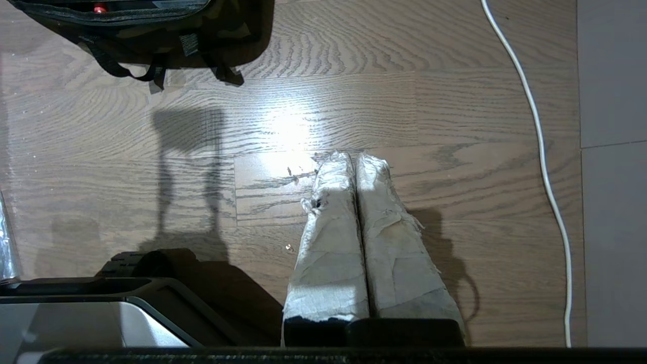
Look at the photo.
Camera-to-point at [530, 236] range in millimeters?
560 millimeters
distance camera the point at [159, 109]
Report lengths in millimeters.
589 millimeters
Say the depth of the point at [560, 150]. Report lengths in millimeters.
552 millimeters
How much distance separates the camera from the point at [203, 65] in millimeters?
583 millimeters
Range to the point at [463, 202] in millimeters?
562 millimeters
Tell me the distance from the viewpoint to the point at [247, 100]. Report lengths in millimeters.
580 millimeters
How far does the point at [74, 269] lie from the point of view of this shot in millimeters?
605 millimeters
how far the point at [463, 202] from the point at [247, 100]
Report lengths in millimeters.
417 millimeters
